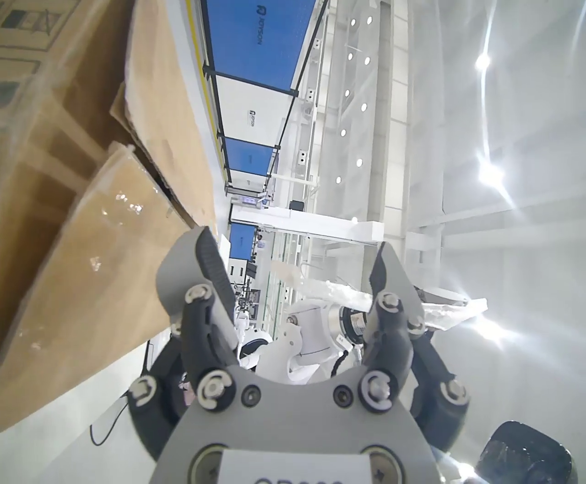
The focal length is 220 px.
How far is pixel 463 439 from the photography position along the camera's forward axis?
5360 mm

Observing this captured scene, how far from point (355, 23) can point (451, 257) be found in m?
10.540

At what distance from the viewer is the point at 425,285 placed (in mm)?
7960

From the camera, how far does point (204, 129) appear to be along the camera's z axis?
3.018m

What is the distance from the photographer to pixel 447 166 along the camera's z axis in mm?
7573

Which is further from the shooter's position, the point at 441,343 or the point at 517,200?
the point at 441,343

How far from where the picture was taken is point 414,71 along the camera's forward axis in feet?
28.031

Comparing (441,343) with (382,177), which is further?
(382,177)

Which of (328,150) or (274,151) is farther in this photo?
(328,150)

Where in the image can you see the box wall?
[69,239]

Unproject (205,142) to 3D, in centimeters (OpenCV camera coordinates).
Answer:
(-138.7, -148.3, 318.7)

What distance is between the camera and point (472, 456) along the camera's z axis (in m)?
4.964

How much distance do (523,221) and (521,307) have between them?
6.815 ft

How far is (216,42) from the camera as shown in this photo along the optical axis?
215.4cm

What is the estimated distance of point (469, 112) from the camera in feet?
22.042

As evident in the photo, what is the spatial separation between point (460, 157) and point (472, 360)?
6.253 meters

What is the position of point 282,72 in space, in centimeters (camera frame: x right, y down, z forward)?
(-19.1, -197.4, 246.9)

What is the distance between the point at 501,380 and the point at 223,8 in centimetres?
833.7
